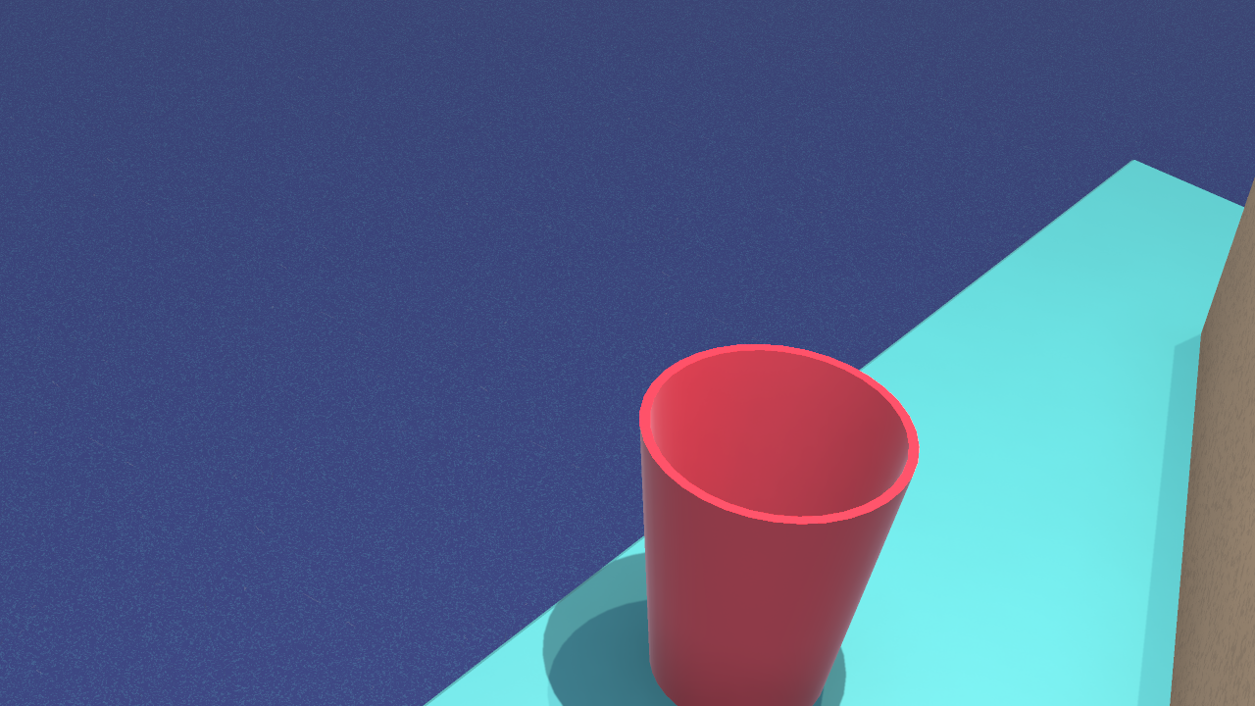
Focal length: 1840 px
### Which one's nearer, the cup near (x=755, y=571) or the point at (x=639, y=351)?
The cup near (x=755, y=571).

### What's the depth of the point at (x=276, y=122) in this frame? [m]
Approximately 2.626 m.

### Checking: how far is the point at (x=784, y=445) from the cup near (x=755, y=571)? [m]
Approximately 0.071 m.

